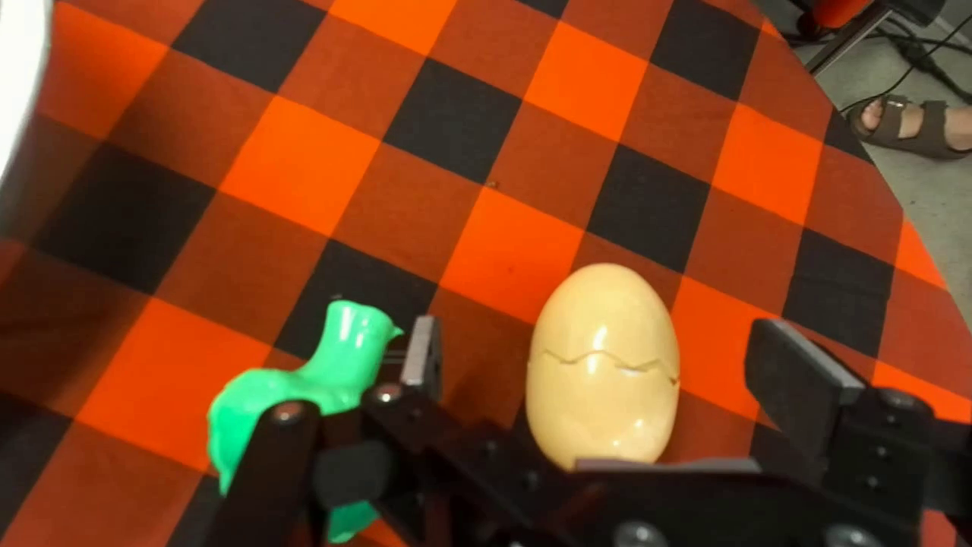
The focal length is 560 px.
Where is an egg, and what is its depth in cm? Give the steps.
Position in the image: (604, 364)
Endpoints: (527, 366), (680, 366)
Size in pixels = 680 − 527 = 153 px
Physical size ≈ 4.4 cm
Depth = focal length × physical size / size in pixels = 560 × 4.4 / 153 = 16.1 cm
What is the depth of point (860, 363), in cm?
21.7
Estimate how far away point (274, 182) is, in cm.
19.7
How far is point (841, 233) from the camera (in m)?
0.230
